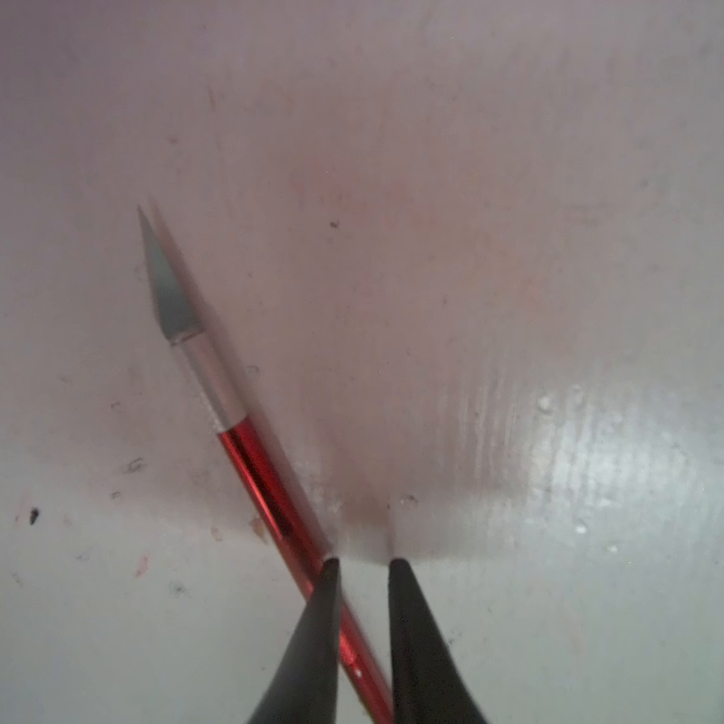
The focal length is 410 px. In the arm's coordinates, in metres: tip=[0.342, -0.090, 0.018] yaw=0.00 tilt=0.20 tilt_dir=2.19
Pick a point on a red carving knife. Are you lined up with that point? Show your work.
Red carving knife: pixel (259, 463)
Going straight down, the gripper lands at: (366, 562)
Gap right in the picture ≈ -0.026 m
Gap up in the picture ≈ 0.026 m
Picture right, in the arm's axes = (cos(yaw), sin(yaw)) = (cos(0.00), sin(0.00)) = (1.000, 0.000)
Picture up, in the arm's axes = (-sin(yaw), cos(yaw)) = (0.000, 1.000)
Move = gap right × picture right + gap up × picture up = -0.026 × (1.000, 0.000) + 0.026 × (0.000, 1.000) = (-0.026, 0.026) m
Goal = tip + move = (0.342, -0.090) + (-0.026, 0.026) = (0.316, -0.064) m
Length of the move = √((-0.026)² + 0.026²) = 0.037 m
Lined up (within 0.02 m)? 0.037 ≥ 0.02, so no
